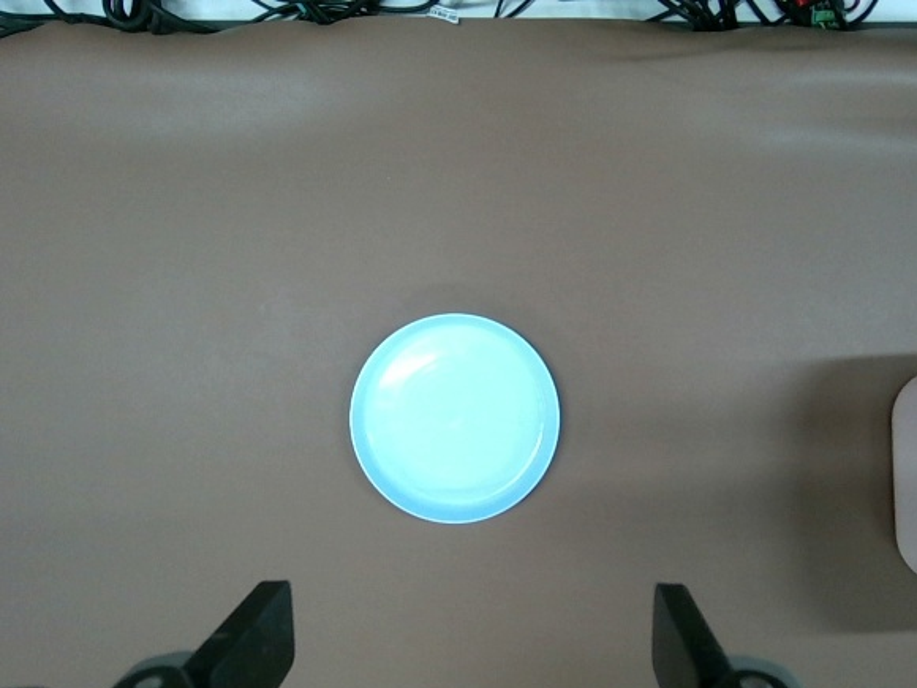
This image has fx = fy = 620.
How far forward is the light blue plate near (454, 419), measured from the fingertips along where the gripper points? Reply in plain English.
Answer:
The approach depth from the fingertips to the light blue plate is about 39.4 cm.
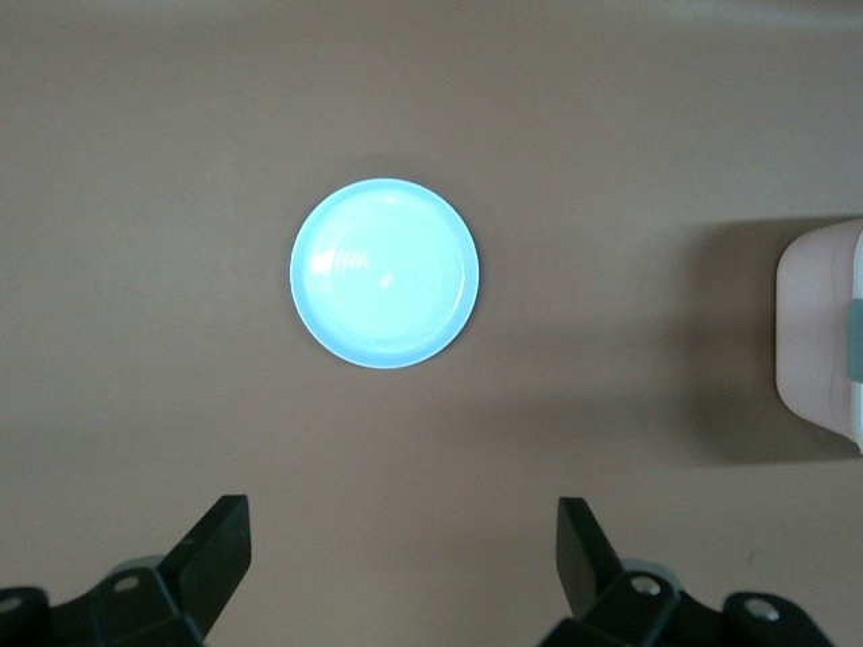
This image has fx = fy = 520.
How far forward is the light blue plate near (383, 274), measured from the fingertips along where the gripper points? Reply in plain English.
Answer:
The approach depth from the fingertips to the light blue plate is about 37.2 cm.
